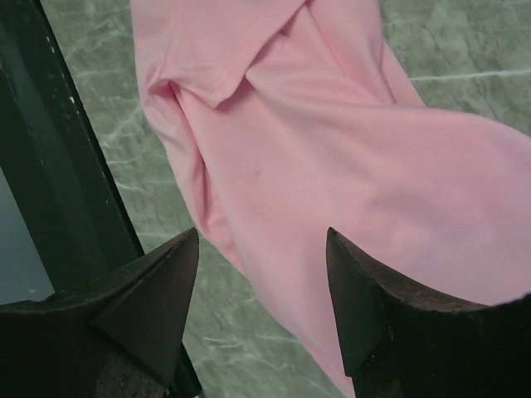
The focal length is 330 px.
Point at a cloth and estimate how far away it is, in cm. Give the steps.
Location: (297, 132)
Endpoints: (214, 245), (408, 78)
Apparent size = sqrt((408 - 214)^2 + (245 - 78)^2) = 256 px
Actual size: about 20.4 cm
Distance from the camera = focal length * actual size / apparent size = 330 * 20.4 / 256 = 26.3 cm
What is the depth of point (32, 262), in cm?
35.2
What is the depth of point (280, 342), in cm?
29.1
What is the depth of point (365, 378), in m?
0.084
